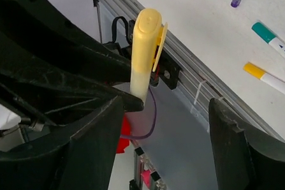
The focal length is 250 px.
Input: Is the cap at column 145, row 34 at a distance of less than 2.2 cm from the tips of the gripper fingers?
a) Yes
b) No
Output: b
